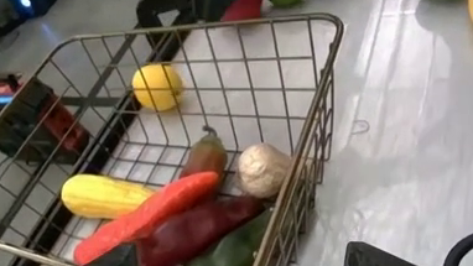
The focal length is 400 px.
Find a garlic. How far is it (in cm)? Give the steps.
Pixel: (261, 168)
Endpoints: (249, 195), (272, 145)
Size in pixels = √((272 − 249)² + (195 − 145)²) = 55 px
True size ≈ 4.6 cm
Depth = focal length × true size / size in pixels = 400 × 4.6 / 55 = 33.5 cm
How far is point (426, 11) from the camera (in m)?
0.43
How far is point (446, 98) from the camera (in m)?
0.35
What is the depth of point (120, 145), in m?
0.48
